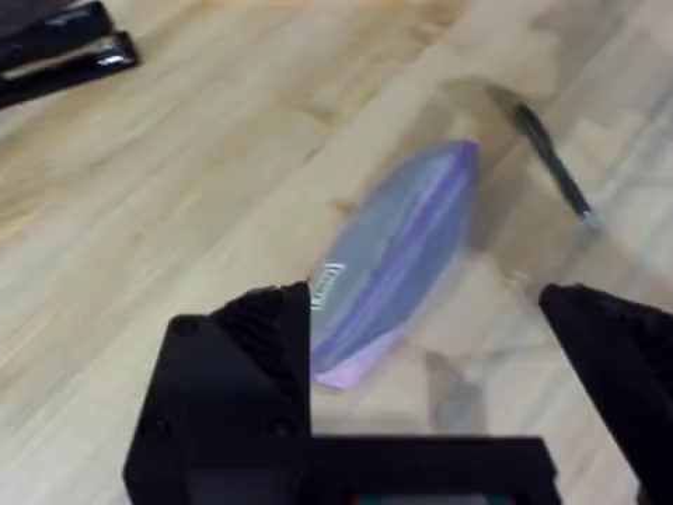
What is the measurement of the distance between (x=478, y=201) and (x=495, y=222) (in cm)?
2.5

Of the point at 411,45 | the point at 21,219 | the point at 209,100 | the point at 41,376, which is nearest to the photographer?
the point at 41,376

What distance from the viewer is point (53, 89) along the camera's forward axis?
1.603ft

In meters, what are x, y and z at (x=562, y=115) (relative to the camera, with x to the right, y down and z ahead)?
(0.225, -0.136, 0.524)

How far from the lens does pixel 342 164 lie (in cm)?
48.5

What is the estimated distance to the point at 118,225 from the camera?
17.53 inches

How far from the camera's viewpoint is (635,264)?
0.469m

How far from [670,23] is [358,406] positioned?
1.777ft

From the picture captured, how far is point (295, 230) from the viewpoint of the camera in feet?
1.496

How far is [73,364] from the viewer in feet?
1.303

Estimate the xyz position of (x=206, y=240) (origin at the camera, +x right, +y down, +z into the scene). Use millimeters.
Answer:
(-115, -11, 446)

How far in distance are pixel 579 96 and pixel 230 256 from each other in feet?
1.271

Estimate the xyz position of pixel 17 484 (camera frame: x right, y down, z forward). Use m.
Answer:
(-0.234, 0.170, 0.362)

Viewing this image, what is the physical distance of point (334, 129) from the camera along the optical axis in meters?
0.500

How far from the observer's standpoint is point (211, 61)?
0.521 metres

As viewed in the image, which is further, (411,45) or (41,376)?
(411,45)

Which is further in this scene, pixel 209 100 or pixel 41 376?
pixel 209 100

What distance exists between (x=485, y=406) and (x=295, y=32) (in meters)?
0.411

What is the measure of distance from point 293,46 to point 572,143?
297 millimetres

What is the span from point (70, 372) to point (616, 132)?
1.794ft

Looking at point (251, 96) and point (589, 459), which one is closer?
point (589, 459)

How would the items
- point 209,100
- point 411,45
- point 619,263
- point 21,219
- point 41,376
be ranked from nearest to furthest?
point 41,376
point 21,219
point 619,263
point 209,100
point 411,45

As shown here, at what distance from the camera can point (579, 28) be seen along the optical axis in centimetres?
57.0
